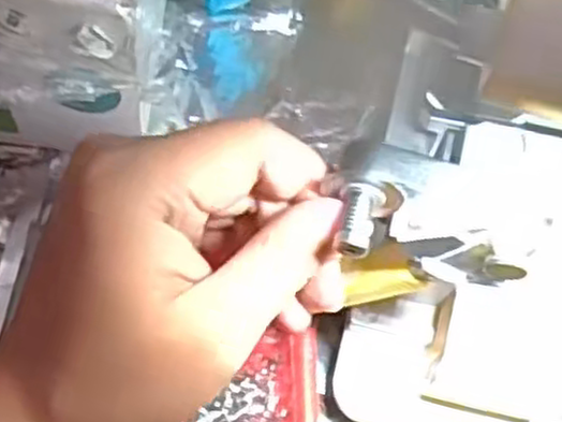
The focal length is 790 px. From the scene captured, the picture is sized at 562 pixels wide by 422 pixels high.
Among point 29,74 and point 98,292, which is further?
point 29,74

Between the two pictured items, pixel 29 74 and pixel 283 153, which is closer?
pixel 283 153

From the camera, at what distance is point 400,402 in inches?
12.38

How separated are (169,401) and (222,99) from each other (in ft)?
0.661

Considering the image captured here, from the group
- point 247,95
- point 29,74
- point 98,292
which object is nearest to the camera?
point 98,292

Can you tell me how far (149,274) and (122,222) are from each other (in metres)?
0.016

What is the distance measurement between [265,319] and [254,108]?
0.185 meters

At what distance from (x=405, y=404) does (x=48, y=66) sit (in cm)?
19.2

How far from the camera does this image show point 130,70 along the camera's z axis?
298 millimetres

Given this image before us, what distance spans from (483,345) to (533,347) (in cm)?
1.8

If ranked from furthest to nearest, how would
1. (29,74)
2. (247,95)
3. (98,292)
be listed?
(247,95) > (29,74) > (98,292)

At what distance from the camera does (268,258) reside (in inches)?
9.11

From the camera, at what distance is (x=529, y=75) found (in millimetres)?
128

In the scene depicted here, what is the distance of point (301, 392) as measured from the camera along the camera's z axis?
1.025 feet

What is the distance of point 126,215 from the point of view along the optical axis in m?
0.211

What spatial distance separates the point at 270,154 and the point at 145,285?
0.051 meters

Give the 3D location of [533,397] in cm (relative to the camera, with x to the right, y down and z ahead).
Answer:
(9.3, 6.9, 29.2)

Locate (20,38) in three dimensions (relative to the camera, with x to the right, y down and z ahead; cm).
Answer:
(-9.2, -6.0, 27.9)

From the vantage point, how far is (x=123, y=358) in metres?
0.217

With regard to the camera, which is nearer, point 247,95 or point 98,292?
point 98,292

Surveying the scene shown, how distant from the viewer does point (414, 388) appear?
31.6 centimetres

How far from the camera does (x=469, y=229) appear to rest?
0.219 metres

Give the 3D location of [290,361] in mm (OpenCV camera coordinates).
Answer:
(4, 62, 321)
